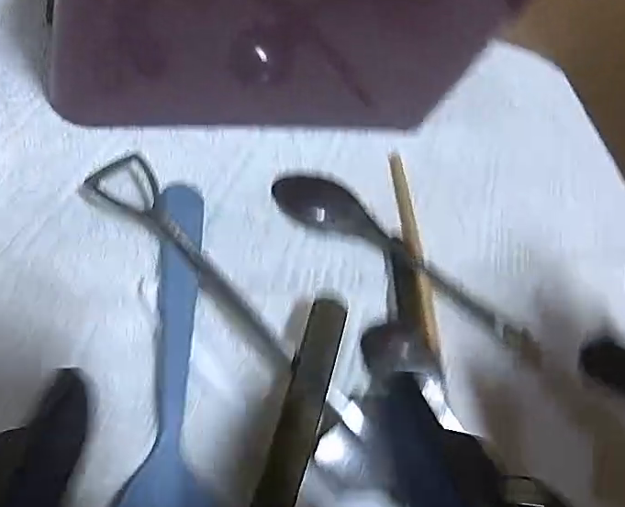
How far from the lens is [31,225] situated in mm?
160

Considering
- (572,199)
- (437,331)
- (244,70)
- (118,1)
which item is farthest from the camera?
(572,199)

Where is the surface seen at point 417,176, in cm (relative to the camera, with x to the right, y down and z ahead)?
(4.7, -3.4, 24.8)

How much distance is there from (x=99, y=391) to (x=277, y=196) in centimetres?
9.7

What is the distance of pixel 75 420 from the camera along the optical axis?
9.9cm

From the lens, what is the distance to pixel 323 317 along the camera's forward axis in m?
0.18

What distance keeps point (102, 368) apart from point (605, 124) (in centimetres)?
49.9

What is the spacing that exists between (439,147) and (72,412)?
0.21m

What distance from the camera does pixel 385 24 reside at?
0.19 m

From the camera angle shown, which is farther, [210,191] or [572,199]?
[572,199]

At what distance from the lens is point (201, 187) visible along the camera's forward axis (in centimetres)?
19.6

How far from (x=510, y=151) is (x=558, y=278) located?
0.250ft

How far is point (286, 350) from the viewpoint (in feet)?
0.59

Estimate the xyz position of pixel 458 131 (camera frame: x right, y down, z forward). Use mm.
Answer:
(76, -62, 280)

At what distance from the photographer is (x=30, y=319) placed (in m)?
0.15

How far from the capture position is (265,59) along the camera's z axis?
186 millimetres

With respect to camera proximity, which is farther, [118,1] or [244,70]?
[244,70]

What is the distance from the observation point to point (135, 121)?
194 millimetres

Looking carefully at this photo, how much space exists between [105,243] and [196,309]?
3.6 cm

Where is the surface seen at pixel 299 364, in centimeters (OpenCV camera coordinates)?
(-0.3, 3.3, 16.5)

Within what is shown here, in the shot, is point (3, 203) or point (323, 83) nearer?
point (3, 203)

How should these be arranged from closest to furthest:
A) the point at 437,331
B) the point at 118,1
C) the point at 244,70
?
the point at 118,1 → the point at 244,70 → the point at 437,331
